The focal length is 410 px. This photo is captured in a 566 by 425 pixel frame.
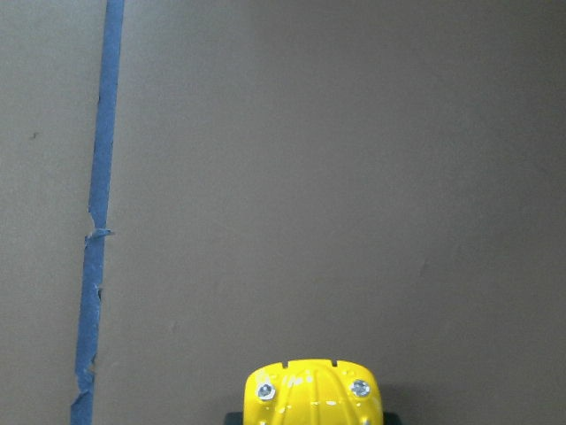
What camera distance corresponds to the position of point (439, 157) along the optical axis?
0.220 meters

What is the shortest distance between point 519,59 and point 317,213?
148mm

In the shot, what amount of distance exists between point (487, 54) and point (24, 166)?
265mm

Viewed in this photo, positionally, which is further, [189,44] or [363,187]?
[189,44]

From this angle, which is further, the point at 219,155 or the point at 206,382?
the point at 219,155

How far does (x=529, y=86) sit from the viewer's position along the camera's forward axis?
0.230m

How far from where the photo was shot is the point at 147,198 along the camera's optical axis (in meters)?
0.215

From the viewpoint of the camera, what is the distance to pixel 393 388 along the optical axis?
0.193m

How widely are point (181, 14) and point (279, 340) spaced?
0.192m

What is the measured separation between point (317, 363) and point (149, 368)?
9.5 centimetres

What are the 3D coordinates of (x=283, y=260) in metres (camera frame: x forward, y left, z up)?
(0.207, 0.000, -0.023)

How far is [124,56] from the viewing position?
235mm

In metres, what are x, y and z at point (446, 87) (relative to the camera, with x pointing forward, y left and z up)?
(0.230, -0.091, 0.071)

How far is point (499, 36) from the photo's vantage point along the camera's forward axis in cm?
23.8

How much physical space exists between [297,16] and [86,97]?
0.129 meters

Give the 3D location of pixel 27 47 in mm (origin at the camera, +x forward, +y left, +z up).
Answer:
(237, 148, 97)

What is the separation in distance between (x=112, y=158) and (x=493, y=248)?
0.204 meters

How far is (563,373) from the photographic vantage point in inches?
7.64

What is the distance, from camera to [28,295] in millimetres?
203

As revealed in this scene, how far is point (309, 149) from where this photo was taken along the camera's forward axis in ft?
0.727

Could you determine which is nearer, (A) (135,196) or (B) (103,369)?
(B) (103,369)
